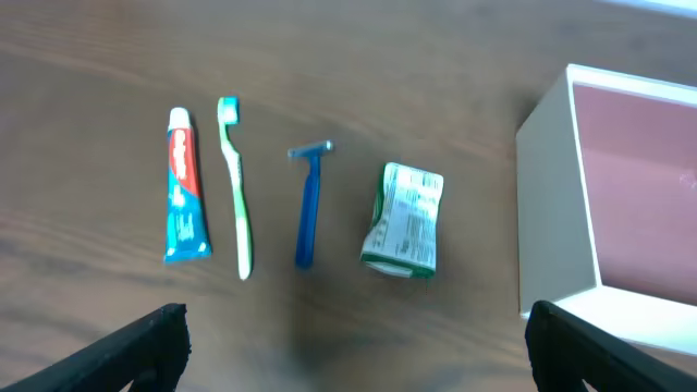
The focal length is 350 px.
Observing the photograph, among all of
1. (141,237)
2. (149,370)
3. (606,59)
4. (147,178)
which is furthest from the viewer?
(606,59)

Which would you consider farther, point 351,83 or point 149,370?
point 351,83

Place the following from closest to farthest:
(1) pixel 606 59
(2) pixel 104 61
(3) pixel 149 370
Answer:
(3) pixel 149 370, (2) pixel 104 61, (1) pixel 606 59

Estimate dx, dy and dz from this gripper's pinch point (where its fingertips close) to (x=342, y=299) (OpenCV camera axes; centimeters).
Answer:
(-0.5, 4.7, 18.0)

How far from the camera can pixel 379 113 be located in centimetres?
37.0

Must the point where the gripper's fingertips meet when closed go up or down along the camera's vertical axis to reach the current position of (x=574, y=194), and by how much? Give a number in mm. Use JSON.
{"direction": "up", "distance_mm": 35}

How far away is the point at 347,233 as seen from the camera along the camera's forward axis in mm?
302

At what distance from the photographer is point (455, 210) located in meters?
0.321

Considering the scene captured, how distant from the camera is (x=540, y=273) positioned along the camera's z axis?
25.9 centimetres

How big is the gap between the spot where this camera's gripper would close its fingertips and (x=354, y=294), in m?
0.188

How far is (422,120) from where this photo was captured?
0.370 m

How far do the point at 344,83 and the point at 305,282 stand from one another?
0.223 m

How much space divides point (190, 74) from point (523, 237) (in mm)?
369

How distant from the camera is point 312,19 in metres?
0.438

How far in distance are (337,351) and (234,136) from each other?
0.217m

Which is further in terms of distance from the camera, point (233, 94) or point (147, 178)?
point (233, 94)

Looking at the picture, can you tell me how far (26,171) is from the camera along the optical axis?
308 mm

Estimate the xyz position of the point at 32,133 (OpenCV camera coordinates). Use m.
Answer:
(-0.298, -0.059, 0.327)

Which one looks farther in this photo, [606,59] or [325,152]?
[606,59]

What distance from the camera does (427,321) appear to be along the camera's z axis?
0.892 feet

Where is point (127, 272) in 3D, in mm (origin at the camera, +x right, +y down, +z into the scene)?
(-173, 59, 272)

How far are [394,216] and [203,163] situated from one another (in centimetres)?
18.2

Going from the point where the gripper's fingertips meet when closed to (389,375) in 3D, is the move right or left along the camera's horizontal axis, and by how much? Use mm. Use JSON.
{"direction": "right", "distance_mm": 29}

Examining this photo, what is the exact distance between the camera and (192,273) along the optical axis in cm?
27.6

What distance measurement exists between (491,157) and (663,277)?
0.177 metres

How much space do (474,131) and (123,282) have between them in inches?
13.62

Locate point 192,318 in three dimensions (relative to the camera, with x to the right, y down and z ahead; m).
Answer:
(-0.117, 0.090, 0.260)
